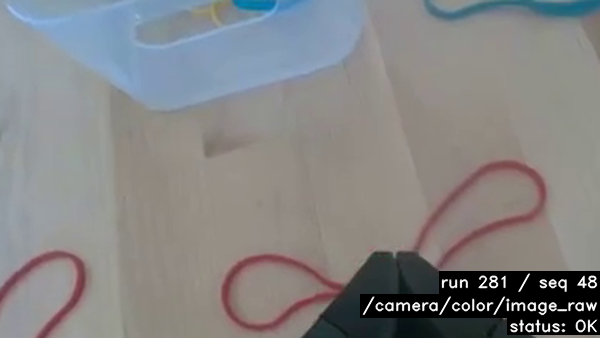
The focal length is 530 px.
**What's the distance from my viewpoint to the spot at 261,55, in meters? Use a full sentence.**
Relative to the camera, the spot at 261,55 sits at a depth of 0.241 metres.

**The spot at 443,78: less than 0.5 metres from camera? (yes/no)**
yes

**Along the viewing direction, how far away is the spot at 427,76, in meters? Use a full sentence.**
Measured from the camera, the spot at 427,76 is 0.247 metres away.

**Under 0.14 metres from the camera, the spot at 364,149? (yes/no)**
no

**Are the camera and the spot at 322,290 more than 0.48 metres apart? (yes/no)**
no

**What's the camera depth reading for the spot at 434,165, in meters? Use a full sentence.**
Judging by eye, the spot at 434,165 is 0.229 metres from the camera.

